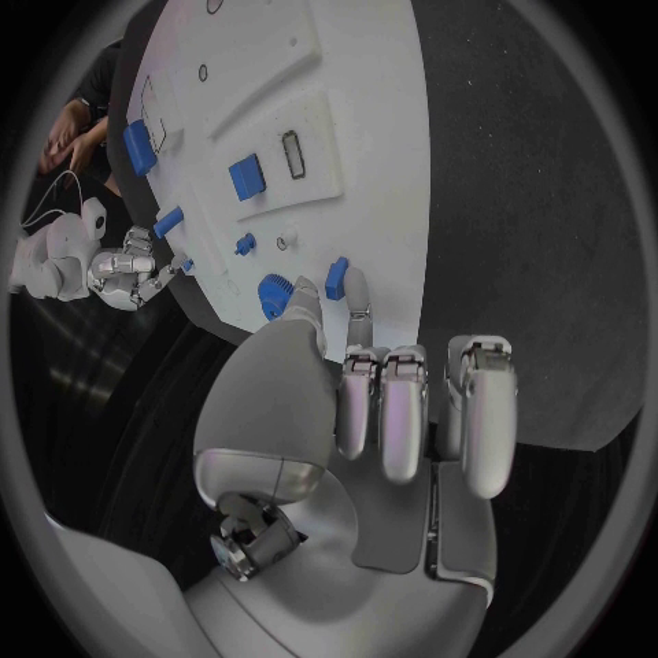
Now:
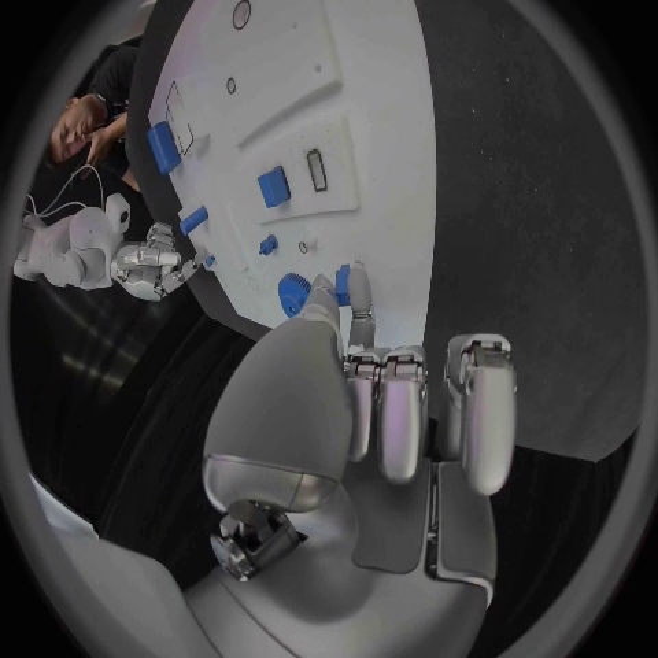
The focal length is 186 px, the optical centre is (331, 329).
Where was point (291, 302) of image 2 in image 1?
[272, 305]
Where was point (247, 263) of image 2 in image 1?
[226, 266]
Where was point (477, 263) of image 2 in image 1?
[476, 253]
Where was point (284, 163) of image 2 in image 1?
[258, 150]
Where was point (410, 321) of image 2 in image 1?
[402, 320]
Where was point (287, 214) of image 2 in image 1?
[263, 208]
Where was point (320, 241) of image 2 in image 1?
[300, 237]
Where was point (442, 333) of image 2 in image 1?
[438, 331]
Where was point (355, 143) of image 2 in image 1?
[337, 121]
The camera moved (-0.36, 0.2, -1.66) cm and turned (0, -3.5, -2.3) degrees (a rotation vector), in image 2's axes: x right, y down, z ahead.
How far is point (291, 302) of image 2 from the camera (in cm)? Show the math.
Same point in image 1: (272, 305)
Lens distortion: small
Corrected for the turn = (272, 305) rotated by (0, 3.5, 2.3) degrees = (285, 303)
Parallax in x = 285 - 291 = -6 px, too small to triangulate
Depth by eye ≈ 21.0 cm
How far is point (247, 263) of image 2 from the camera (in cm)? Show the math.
Same point in image 1: (226, 266)
Lens distortion: too large to triangulate
Depth by eye ≈ 24.0 cm
